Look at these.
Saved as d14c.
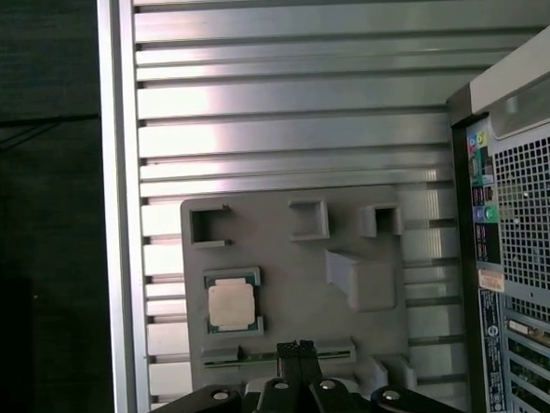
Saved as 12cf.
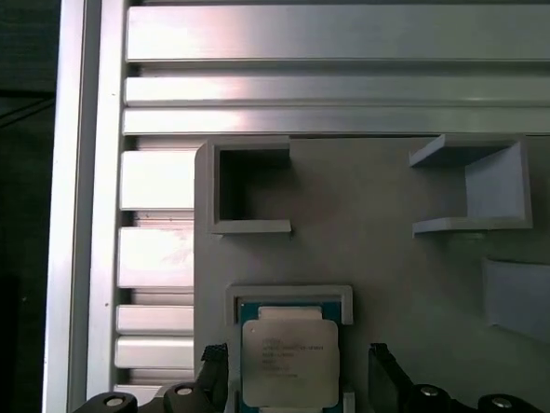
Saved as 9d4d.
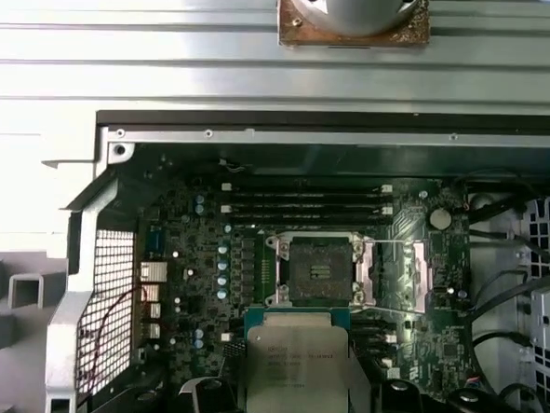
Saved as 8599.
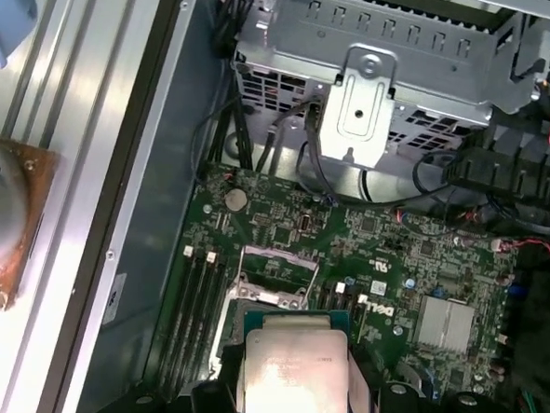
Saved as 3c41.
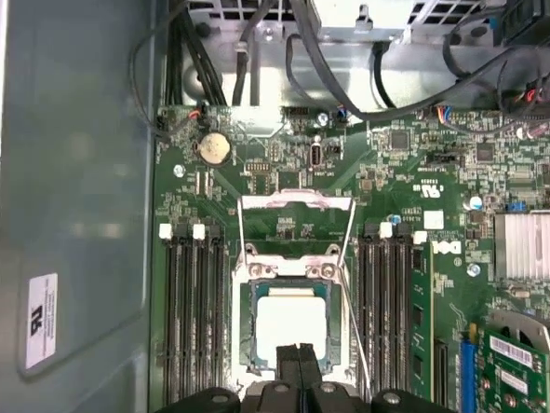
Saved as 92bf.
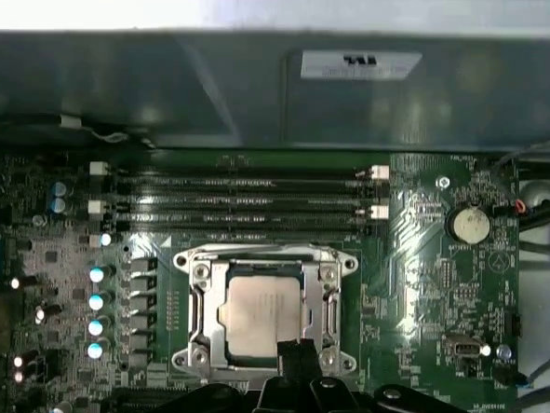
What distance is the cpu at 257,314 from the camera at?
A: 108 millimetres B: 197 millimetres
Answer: B
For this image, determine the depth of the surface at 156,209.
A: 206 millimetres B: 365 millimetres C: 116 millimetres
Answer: A
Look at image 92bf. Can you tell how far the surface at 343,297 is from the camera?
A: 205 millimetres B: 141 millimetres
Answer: A
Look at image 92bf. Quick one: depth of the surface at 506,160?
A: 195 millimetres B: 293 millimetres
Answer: A
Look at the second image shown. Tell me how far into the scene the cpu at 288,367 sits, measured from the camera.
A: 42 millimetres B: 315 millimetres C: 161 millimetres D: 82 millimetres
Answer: C
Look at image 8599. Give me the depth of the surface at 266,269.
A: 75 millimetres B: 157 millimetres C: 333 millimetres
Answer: C
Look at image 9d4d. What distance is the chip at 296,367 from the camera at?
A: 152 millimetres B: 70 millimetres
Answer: A
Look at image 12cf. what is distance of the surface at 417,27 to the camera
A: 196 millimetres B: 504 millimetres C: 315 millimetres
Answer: A
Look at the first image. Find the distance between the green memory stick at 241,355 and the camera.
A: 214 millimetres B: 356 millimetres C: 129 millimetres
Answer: B
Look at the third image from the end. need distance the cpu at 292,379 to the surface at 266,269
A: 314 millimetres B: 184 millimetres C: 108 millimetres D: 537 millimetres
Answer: B
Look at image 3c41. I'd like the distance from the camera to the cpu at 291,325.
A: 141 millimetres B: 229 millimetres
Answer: B
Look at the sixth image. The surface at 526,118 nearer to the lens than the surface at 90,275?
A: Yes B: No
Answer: A
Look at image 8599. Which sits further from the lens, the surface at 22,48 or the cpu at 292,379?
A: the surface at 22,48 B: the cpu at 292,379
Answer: A
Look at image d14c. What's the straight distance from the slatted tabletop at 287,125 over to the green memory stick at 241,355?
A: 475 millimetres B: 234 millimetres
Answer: B
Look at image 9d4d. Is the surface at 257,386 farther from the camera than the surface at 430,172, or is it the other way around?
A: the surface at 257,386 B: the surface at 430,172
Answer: B
